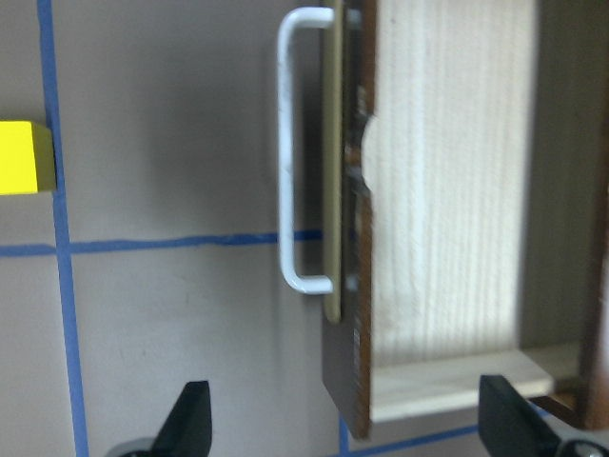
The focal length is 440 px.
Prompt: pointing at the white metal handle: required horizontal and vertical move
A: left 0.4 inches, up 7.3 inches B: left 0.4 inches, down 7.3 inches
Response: A

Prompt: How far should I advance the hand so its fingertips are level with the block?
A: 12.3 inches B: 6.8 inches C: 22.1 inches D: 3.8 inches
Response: B

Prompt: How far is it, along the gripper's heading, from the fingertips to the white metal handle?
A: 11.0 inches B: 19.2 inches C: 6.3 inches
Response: C

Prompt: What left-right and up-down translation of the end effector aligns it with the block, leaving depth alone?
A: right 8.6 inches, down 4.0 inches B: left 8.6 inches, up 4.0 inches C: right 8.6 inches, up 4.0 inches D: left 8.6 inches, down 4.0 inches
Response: B

